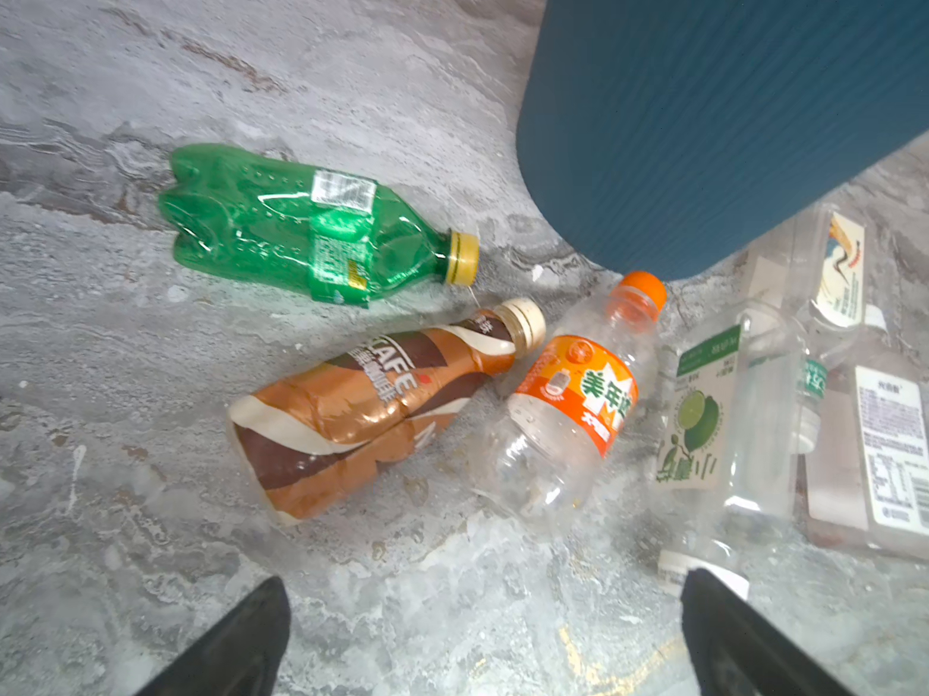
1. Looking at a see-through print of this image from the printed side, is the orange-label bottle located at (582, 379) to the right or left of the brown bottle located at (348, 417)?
right
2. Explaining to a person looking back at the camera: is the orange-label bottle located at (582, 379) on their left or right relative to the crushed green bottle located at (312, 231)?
left
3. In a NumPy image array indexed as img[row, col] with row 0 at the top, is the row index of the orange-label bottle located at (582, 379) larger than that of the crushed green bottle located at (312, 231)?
yes
